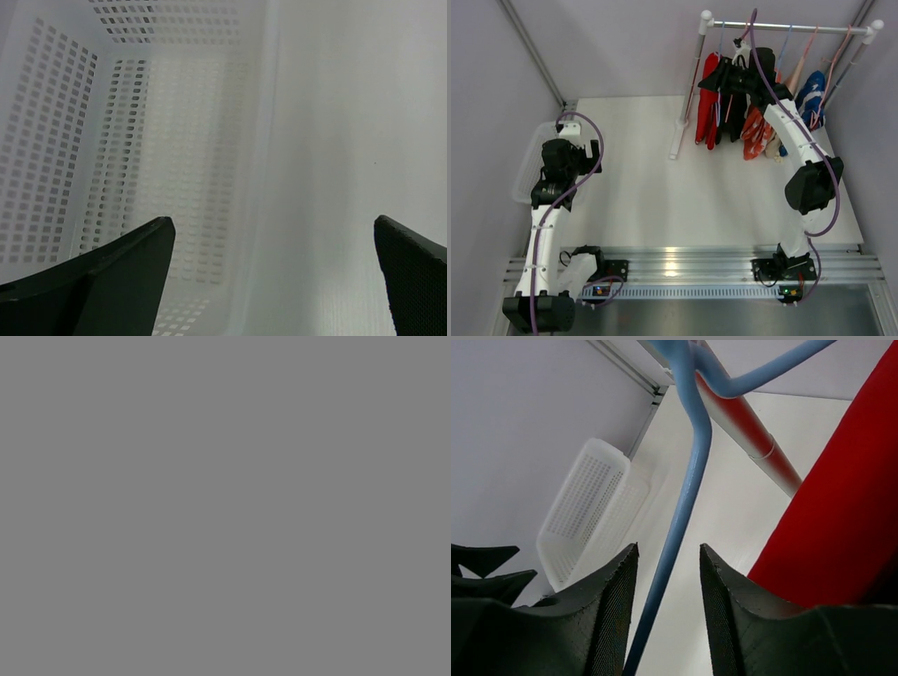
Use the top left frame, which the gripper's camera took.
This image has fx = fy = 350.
> Which way is the basket @ 34,144 from the fingertips, left or right, and how far?
For the basket @ 34,144: 0.242 metres left.
> would 0.081 metres of forward travel leave the gripper short of the basket @ 34,144
yes
